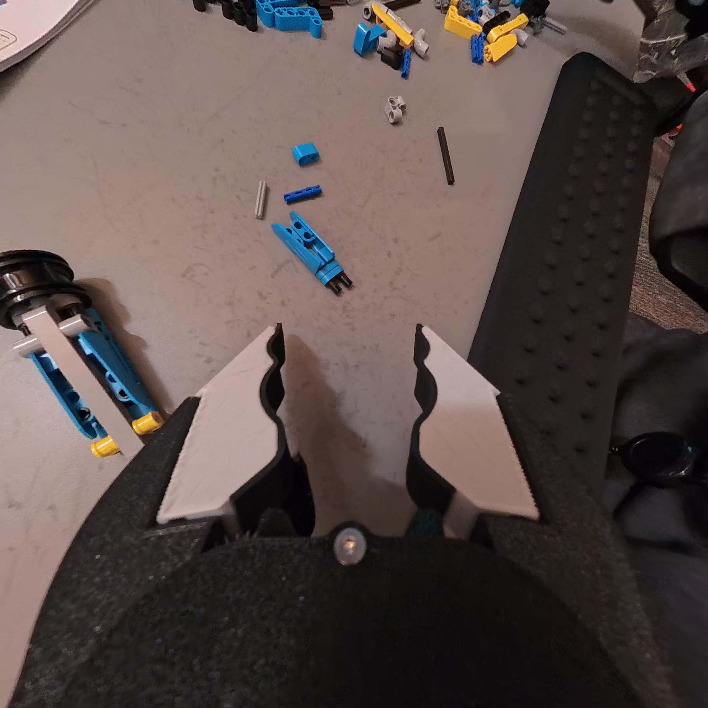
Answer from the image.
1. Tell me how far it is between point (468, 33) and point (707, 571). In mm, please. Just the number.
405
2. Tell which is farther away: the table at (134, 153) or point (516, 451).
table at (134, 153)
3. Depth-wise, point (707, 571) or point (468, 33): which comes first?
point (707, 571)
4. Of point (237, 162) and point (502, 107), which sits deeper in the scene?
point (502, 107)
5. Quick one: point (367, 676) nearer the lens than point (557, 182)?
yes
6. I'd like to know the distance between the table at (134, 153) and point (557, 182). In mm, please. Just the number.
280
